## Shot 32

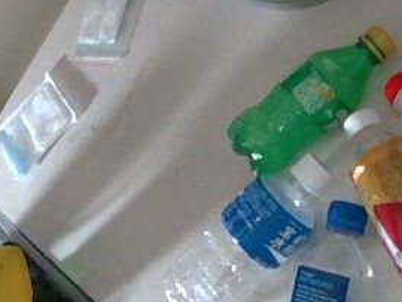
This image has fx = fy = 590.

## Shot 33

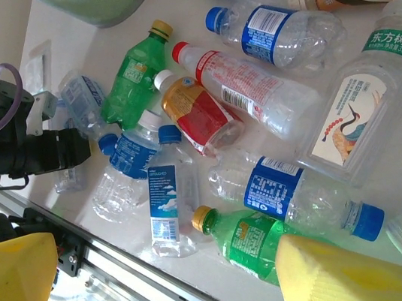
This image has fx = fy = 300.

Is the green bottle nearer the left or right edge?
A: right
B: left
B
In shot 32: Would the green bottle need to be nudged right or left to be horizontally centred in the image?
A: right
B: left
B
